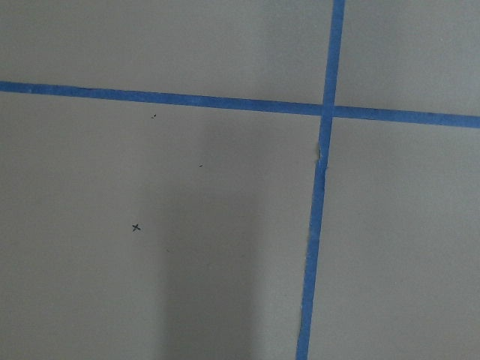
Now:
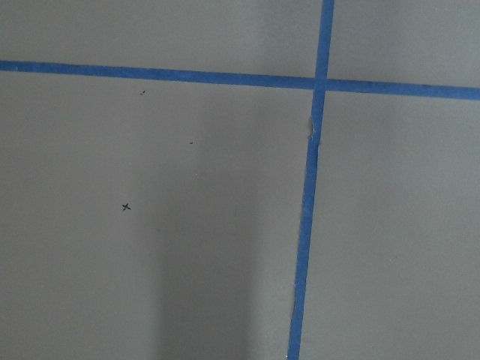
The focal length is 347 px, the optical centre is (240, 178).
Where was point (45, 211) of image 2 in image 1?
[56, 231]
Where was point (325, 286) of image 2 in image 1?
[331, 308]
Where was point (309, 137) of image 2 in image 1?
[316, 162]
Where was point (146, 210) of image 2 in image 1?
[156, 231]
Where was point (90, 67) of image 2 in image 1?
[102, 90]
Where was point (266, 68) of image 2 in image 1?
[275, 94]
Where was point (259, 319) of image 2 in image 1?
[266, 340]
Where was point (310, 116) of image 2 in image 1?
[318, 142]
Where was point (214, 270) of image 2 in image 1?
[221, 291]
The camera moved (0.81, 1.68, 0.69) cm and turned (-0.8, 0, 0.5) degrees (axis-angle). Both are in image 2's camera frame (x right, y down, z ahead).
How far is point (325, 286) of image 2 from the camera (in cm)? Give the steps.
Same point in image 1: (331, 308)
Lens distortion: small
Without the rotation = (331, 308) rotated by (0.8, 0, -0.5) degrees = (332, 302)
Parallax in y = 302 − 286 = 16 px
Pixels from centre = 302 − 178 = 124 px
Depth = (focal length × move down − pixels from centre × move ahead) ÷ parallax = (347 × 1.68 − 124 × 0.69) ÷ 16 = (582.96 − 85.56) ÷ 16 = 497.4 ÷ 16 = 31.1 cm
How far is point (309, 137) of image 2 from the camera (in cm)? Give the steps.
Same point in image 1: (316, 162)
Lens distortion: small
Without the rotation = (316, 162) rotated by (0.8, 0, -0.5) degrees = (316, 156)
Parallax in y = 156 − 137 = 19 px
Pixels from centre = 156 − 178 = -22 px
Depth = (focal length × move down − pixels from centre × move ahead) ÷ parallax = (347 × 1.68 − (-22) × 0.69) ÷ 19 = (582.96 − (-15.18)) ÷ 19 = 598.14 ÷ 19 = 31.5 cm
